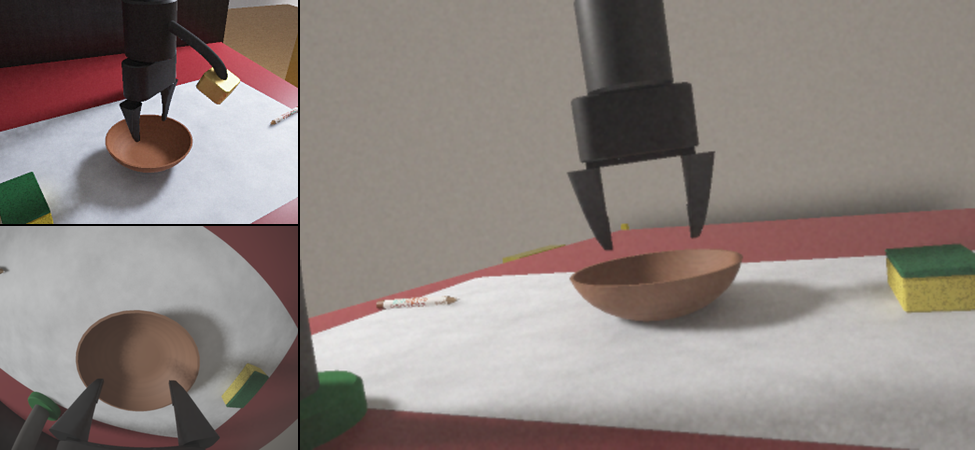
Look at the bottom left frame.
Tell me by how much the bowl at (137, 359) is farther from the camera than point (90, 280). 4 cm.
How long would a straight line from the sponge at (244, 386) to the bowl at (137, 359) be? 19 cm.
How far apart are point (124, 392) and point (250, 352) in real space, point to point? 22 cm.
Let me know the depth of the sponge at (244, 386). 20 cm.
Give an estimate of the distance between point (296, 350) and point (286, 348). 6 cm.
Next, the distance between point (169, 325) and point (38, 283). 19 cm.
